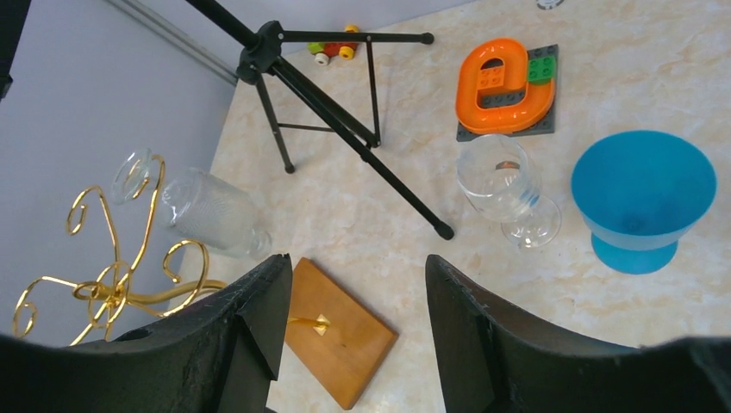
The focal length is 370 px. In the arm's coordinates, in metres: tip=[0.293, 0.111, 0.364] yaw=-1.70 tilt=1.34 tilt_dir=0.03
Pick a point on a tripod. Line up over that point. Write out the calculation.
Tripod: pixel (262, 60)
Spot straight below the gripper: (530, 333)
Error right in the image: about -0.174 m
Error up in the image: about 0.267 m
Image right, in the arm's axes = (cos(yaw), sin(yaw)) = (cos(-1.70), sin(-1.70)) = (-0.129, -0.992)
Image up, in the arm's axes = (-sin(yaw), cos(yaw)) = (0.992, -0.129)
Move = error right * image right + error up * image up = -0.174 * (-0.129, -0.992) + 0.267 * (0.992, -0.129) = (0.287, 0.138) m
New position = tip + move = (0.293, 0.111) + (0.287, 0.138) = (0.580, 0.249) m
Length of the move = sqrt(0.287^2 + 0.138^2) = 0.318 m
Already lined up (within 0.02 m)? 0.318 >= 0.02, so no
